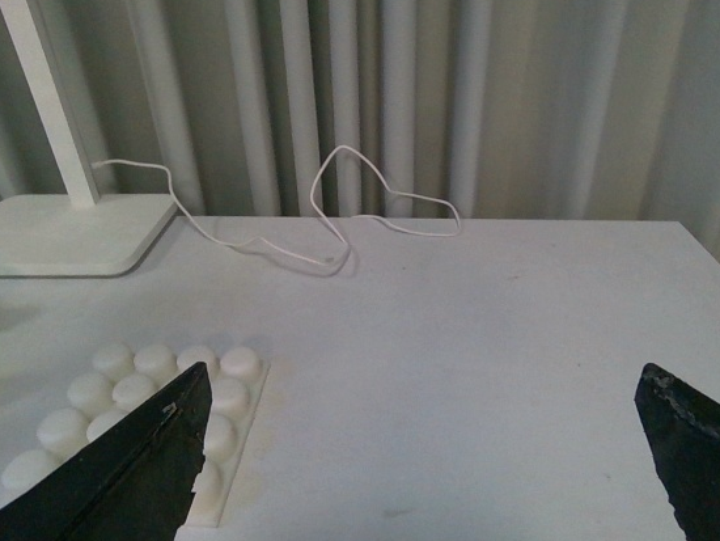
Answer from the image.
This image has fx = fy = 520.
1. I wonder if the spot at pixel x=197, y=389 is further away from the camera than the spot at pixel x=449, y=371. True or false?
false
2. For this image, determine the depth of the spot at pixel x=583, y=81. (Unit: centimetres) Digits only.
53.9
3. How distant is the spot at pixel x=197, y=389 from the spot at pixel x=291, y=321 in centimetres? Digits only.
34.5
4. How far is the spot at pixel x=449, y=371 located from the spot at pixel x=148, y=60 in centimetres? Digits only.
43.9
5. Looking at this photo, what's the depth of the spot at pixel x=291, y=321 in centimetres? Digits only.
43.7
